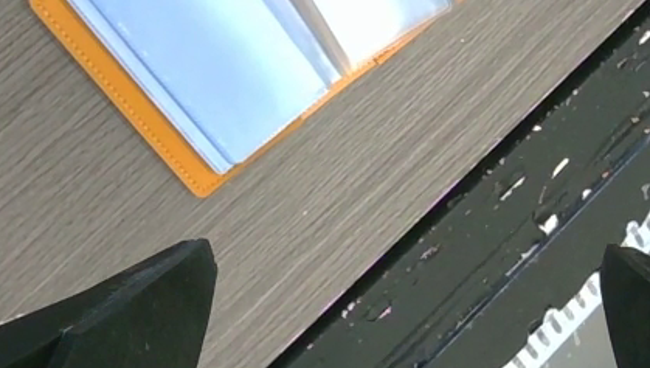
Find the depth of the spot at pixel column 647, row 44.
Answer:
about 14.5 inches
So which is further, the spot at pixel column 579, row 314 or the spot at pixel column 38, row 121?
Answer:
the spot at pixel column 579, row 314
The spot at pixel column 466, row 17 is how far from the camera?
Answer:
about 12.9 inches
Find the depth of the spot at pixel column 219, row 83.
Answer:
about 11.3 inches
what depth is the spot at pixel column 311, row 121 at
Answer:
about 12.4 inches
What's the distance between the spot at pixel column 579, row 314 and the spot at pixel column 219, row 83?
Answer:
about 10.2 inches
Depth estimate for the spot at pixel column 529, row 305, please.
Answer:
about 15.0 inches
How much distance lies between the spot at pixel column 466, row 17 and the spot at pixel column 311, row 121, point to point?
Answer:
about 3.7 inches
